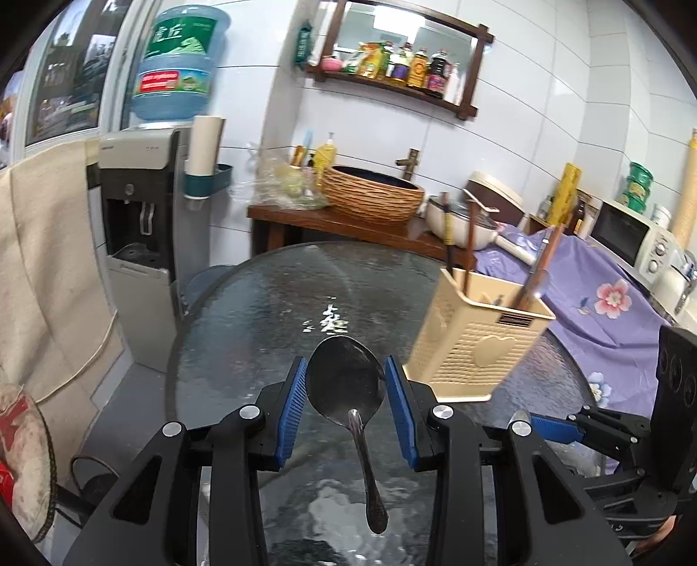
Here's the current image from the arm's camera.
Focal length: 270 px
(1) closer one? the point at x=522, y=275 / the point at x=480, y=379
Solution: The point at x=480, y=379
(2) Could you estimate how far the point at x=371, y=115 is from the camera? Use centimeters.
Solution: 101.0 centimetres
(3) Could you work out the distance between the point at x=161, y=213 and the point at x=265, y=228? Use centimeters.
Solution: 40.1 centimetres
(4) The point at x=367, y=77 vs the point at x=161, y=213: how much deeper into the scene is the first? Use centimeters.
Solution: 25.6 centimetres
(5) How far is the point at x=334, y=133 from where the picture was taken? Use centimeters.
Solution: 106.2 centimetres
